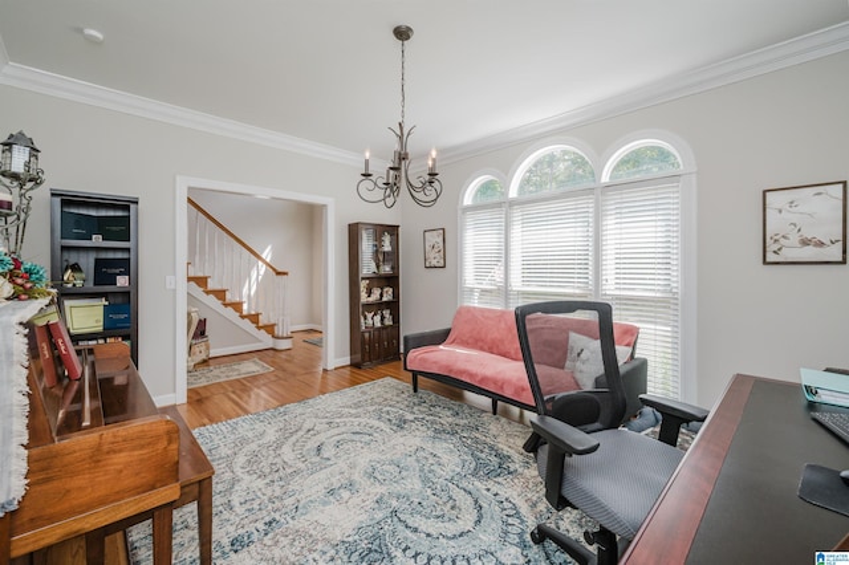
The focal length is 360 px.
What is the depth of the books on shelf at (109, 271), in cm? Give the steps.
Edges: (93, 271), (130, 271)
True size ≈ 29.8 cm
Size in pixels = 130 - 93 = 37 px
Distance = focal length * true size / size in pixels = 360 * 29.8 / 37 = 289.9 cm
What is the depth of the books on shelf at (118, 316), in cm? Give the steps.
Edges: (103, 317), (130, 317)
True size ≈ 21.8 cm
Size in pixels = 130 - 103 = 27 px
Distance = focal length * true size / size in pixels = 360 * 21.8 / 27 = 290.7 cm
